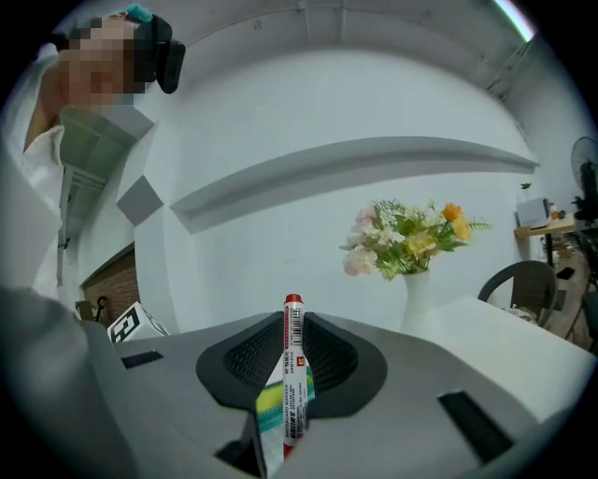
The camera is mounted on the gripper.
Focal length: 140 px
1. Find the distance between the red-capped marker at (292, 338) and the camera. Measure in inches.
4.0in
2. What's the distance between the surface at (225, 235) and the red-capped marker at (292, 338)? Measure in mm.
738mm
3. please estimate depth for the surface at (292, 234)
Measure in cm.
67.5cm
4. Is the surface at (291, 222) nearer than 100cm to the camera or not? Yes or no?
yes
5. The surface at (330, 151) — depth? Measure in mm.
572mm
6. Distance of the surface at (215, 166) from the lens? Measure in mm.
588mm
